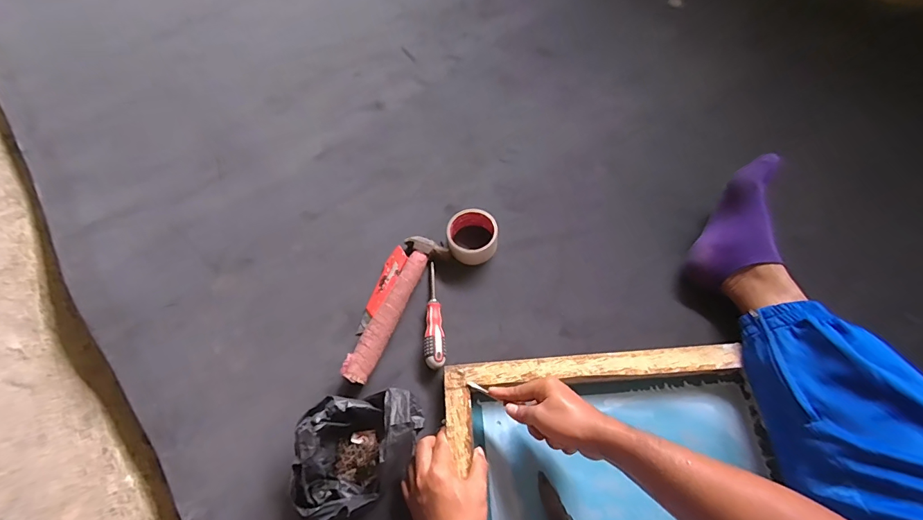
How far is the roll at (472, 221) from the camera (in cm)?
71.3
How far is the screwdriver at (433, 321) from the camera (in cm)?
67.0
